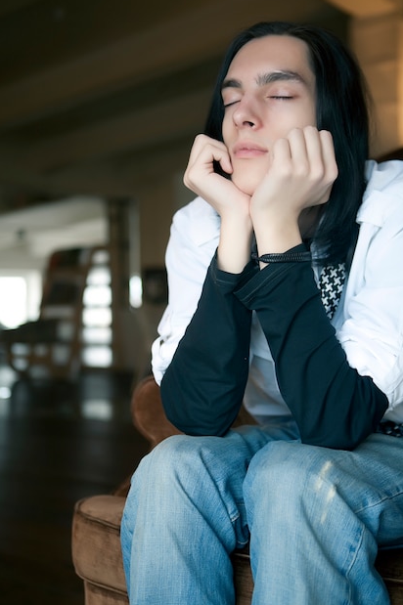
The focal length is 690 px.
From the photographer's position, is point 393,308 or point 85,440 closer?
point 393,308

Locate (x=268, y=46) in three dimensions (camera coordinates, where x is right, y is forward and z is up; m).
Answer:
(0.12, 1.27, 0.47)

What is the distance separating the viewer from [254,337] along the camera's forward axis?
132 centimetres

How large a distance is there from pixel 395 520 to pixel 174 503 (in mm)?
323

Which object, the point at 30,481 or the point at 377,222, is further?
the point at 30,481

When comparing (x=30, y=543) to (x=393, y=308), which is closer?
(x=393, y=308)

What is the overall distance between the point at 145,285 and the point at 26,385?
1.64m

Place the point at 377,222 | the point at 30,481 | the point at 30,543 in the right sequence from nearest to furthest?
1. the point at 377,222
2. the point at 30,543
3. the point at 30,481

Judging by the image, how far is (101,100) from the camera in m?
8.85

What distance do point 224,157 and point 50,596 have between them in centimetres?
133

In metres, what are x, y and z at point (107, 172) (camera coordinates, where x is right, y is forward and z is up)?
(-1.58, 11.57, 2.17)

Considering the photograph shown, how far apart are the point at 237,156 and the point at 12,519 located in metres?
1.87

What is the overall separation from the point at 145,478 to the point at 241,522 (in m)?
0.16

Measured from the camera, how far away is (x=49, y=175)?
438 inches

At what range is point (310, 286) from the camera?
1055mm

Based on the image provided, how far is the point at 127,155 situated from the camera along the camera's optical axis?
37.6 ft

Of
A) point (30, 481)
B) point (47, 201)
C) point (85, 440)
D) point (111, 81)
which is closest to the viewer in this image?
point (30, 481)

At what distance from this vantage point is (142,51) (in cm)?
663

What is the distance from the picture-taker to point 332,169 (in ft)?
3.72

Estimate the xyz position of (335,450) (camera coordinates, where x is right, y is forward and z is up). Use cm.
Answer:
(20, 103, -22)

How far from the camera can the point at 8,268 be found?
16832mm

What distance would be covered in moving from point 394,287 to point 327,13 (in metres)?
5.52

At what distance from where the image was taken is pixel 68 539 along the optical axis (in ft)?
7.69
